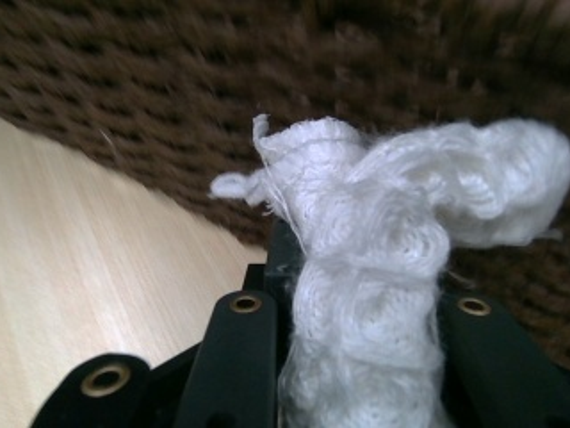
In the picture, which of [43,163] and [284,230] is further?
[43,163]

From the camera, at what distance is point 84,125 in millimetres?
155

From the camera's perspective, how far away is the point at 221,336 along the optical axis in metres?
0.065

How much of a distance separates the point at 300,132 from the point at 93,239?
0.435ft

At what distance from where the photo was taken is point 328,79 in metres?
0.078

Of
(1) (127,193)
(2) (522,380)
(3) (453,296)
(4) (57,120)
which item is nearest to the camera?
(2) (522,380)

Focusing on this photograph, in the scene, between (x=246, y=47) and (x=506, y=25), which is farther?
(x=246, y=47)

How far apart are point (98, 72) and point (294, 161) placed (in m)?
0.077

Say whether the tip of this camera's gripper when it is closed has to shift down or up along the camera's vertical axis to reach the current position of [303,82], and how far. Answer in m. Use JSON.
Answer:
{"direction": "up", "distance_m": 0.034}

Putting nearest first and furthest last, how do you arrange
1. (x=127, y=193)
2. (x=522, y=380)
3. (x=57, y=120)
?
(x=522, y=380) → (x=57, y=120) → (x=127, y=193)

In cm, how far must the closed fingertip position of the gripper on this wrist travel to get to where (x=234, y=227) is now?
6.0

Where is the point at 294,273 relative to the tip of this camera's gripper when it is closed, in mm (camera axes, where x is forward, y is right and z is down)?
(-31, -11, 6)

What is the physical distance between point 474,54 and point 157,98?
8.7 cm

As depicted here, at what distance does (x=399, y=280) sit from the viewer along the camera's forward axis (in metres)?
0.064

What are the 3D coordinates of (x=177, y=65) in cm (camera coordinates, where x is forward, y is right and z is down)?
(9.8, -2.7, -3.7)

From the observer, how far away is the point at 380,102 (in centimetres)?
6.7

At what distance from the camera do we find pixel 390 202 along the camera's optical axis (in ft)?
0.218

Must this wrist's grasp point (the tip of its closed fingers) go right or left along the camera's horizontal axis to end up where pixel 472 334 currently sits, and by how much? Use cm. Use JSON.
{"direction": "right", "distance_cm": 1.8}

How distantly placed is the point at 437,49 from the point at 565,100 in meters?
0.022

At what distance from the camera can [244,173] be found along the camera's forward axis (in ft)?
0.361

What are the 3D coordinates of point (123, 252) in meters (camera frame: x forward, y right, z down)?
(0.170, -0.070, 0.017)

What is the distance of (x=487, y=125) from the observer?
0.061m

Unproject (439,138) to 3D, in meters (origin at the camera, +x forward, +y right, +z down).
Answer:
(0.063, 0.026, -0.013)

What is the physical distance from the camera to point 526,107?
5.9 centimetres

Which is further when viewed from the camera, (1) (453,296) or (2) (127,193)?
(2) (127,193)

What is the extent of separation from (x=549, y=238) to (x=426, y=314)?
3.2cm
